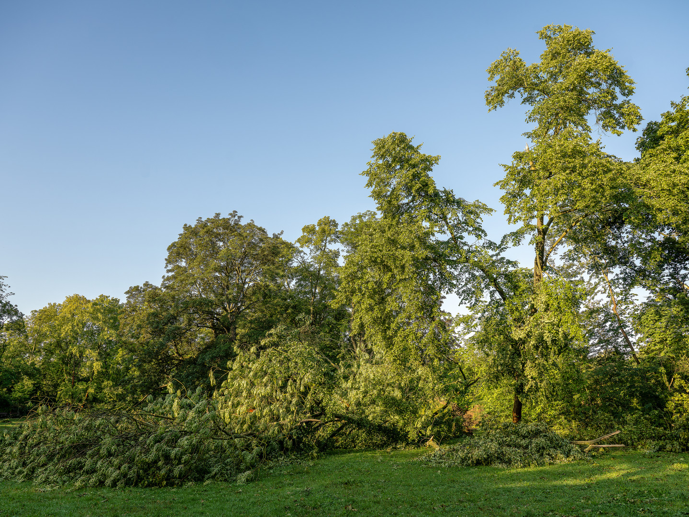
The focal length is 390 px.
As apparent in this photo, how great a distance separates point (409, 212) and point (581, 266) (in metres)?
10.8

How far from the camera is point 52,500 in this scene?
856 cm

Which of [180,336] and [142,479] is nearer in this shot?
[142,479]

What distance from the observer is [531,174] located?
54.5 feet

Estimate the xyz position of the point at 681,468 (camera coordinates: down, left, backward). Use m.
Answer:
(5.65, -9.05, -10.17)

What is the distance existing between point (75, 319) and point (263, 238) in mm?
17868

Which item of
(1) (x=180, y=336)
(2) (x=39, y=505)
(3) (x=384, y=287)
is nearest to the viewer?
(2) (x=39, y=505)

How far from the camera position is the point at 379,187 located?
18.4m

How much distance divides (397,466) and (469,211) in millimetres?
10500

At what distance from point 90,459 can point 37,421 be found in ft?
13.0

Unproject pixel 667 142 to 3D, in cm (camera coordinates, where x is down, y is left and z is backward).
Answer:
(-553, -1540, -1810)

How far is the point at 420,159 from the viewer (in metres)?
17.2

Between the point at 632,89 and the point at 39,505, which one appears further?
the point at 632,89

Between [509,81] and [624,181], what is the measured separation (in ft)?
23.1

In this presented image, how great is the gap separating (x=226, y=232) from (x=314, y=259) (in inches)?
331

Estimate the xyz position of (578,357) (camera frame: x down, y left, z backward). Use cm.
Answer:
(417, -984, -1605)

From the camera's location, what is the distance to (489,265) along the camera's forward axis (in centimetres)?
1580

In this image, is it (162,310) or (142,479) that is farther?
(162,310)

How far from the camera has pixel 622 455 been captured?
1313 centimetres

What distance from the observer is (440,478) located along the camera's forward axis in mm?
10904

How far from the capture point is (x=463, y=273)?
1696 cm

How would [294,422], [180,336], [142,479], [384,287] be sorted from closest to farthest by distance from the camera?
[142,479]
[294,422]
[384,287]
[180,336]

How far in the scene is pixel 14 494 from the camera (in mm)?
8845
